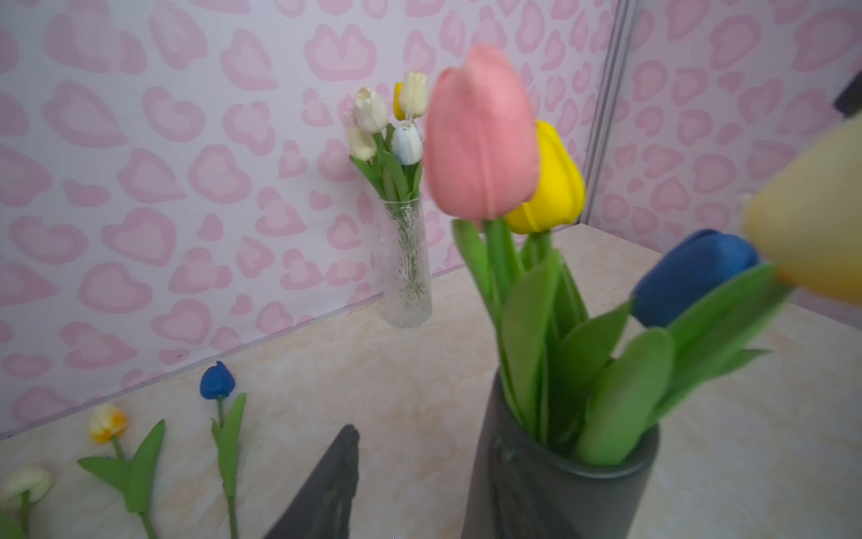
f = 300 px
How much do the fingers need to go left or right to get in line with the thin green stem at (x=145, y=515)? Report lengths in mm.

Left 262 mm.

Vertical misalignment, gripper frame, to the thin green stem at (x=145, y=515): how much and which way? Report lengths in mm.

Down 241 mm.

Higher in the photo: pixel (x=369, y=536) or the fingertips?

The fingertips.

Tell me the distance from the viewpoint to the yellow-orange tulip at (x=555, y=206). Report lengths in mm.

118 mm.

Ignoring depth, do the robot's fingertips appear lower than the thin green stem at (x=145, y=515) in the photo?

No.

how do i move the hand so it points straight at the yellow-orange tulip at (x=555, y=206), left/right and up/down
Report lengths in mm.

Right 55 mm, then up 55 mm.

